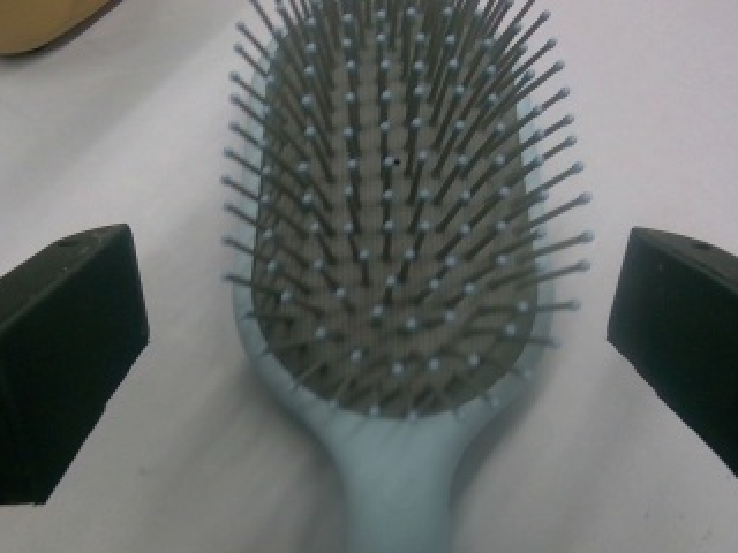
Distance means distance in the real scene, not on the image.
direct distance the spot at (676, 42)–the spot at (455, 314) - 13 cm.
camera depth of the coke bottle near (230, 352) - Not in view.
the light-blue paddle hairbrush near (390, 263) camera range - 9 cm.
